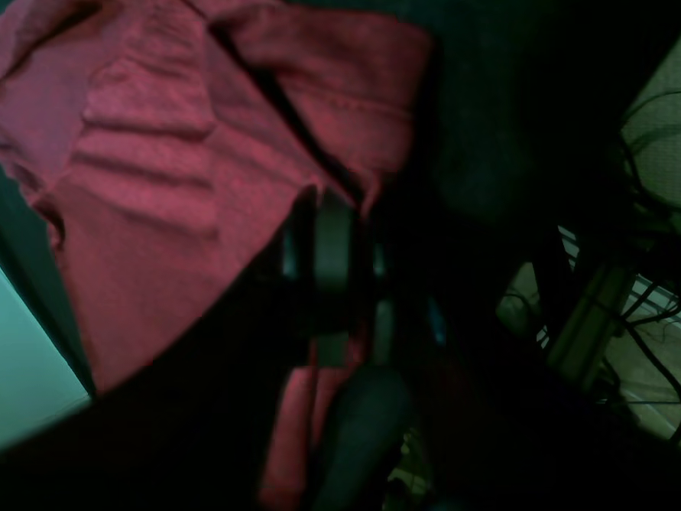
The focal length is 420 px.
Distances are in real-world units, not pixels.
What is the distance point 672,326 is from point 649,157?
0.317 m

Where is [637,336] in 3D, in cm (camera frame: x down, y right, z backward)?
(15.8, 57.6, -79.7)

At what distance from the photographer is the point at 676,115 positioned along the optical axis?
2.012 feet

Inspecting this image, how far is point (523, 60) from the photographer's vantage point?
0.099m

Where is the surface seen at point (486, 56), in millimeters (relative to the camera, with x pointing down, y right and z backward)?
(-49, 36, -101)

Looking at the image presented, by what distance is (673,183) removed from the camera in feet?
2.139

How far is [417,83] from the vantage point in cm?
10.2

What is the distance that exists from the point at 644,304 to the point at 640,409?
10.34 inches

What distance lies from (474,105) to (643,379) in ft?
3.154

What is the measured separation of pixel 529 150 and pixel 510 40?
0.090 feet

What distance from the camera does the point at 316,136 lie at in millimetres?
117

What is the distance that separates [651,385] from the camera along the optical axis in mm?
816

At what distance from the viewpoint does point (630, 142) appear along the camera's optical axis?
665 mm

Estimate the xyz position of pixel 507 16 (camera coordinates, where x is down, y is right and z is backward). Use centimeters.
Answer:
(-5.6, 3.9, -9.6)

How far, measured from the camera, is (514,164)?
4.35 inches

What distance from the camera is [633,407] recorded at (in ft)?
2.828
